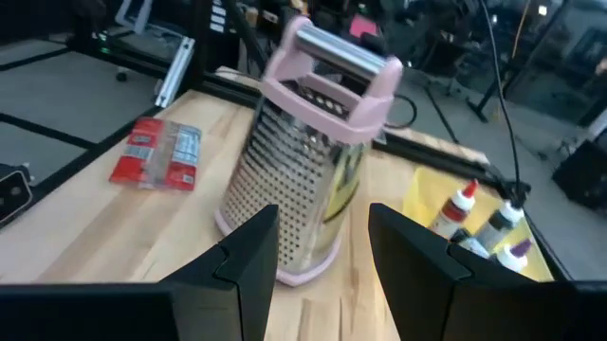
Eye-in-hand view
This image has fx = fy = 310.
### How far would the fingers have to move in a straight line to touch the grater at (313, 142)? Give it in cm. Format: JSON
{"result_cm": 16.8}

